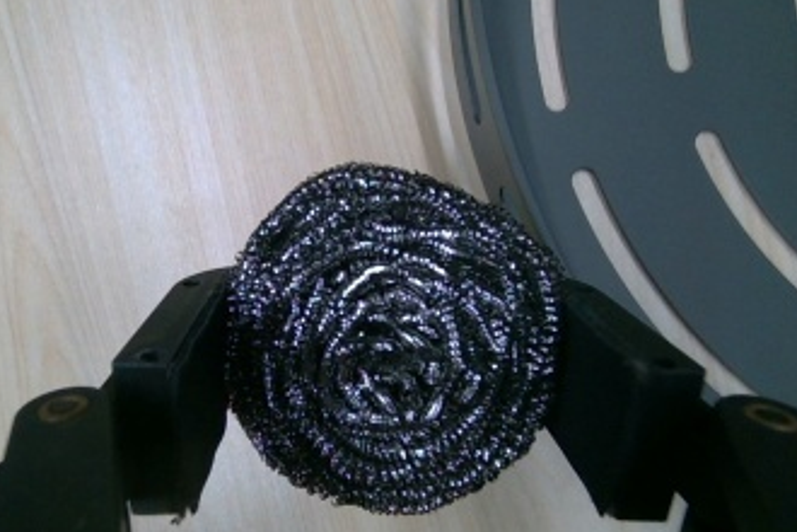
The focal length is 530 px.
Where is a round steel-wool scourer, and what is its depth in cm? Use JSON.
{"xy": [394, 284], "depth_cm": 6.6}
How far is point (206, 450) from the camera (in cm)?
7.4
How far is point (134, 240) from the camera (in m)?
0.189
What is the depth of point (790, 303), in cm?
16.5
